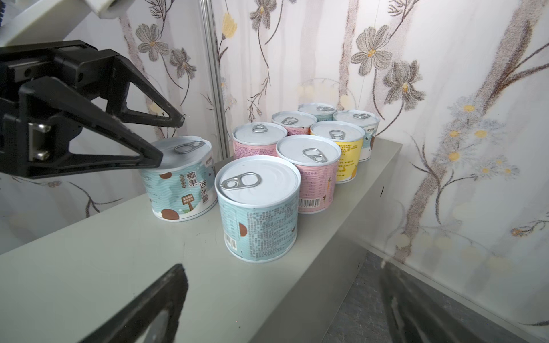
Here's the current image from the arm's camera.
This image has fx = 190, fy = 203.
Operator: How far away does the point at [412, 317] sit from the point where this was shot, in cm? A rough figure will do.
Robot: 7 cm
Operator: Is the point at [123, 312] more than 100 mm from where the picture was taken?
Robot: no
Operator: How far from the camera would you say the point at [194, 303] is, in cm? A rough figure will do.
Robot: 14 cm
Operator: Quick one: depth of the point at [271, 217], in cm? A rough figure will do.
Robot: 15 cm
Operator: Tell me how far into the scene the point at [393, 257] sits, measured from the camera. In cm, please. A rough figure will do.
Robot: 61 cm
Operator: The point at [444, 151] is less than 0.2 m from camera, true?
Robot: no
